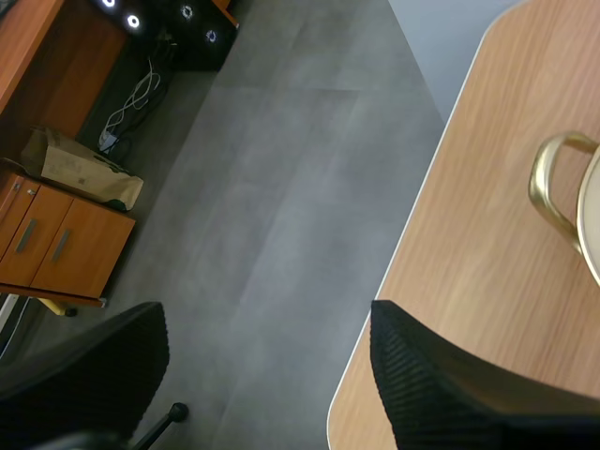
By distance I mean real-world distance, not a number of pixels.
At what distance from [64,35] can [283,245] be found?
1.562 meters

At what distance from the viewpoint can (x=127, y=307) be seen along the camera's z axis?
5.475ft

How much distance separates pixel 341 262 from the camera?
116.9 cm

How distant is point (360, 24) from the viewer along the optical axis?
4.876 ft

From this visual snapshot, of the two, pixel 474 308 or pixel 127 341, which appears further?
pixel 474 308

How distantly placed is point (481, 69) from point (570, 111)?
0.086 meters

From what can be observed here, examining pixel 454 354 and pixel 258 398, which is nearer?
pixel 454 354

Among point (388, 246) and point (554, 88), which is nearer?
point (554, 88)

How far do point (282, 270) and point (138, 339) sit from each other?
1.189 meters

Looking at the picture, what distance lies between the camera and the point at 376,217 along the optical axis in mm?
1158

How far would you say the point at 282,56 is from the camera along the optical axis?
5.536ft

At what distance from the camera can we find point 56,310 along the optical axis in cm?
180.1

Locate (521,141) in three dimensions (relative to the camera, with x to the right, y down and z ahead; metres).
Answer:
(0.173, -0.067, 0.291)

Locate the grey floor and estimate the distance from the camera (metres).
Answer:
[282, 187], 1.404 metres

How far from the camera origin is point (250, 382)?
120.1 centimetres

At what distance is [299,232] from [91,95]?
147.2cm

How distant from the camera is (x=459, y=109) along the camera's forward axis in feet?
1.070

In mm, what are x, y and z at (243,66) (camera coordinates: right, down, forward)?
(-320, -800, 1834)
